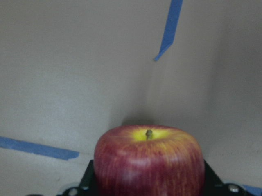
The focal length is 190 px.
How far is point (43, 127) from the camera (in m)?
0.172
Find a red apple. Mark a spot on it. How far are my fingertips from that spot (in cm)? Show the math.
Where the fingertips would meet: pixel (145, 166), depth ~ 16.0 cm
Red apple: pixel (149, 163), depth ~ 10.0 cm
Forward = object depth - fingertip depth = 10.0 - 16.0 = -6.0 cm
Right of the fingertips ~ -0.3 cm
Down from the fingertips ~ -2.3 cm
Straight-line distance = sqrt(forward**2 + right**2 + down**2) = sqrt((-6.0)**2 + (-0.3)**2 + (-2.3)**2) = 6.4 cm
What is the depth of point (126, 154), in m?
0.105
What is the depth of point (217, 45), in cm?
16.8
